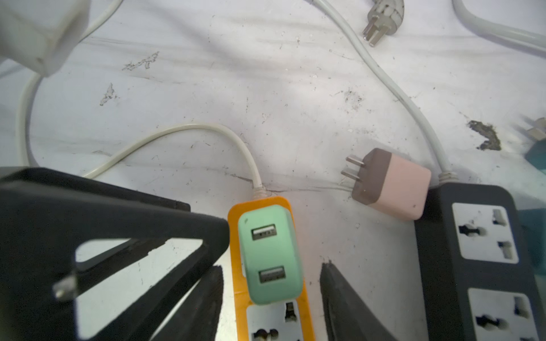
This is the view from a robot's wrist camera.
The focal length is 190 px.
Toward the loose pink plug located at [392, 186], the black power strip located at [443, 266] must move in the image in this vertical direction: up.
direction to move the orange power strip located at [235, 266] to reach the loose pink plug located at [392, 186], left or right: right
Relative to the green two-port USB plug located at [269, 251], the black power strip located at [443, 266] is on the right in the image.
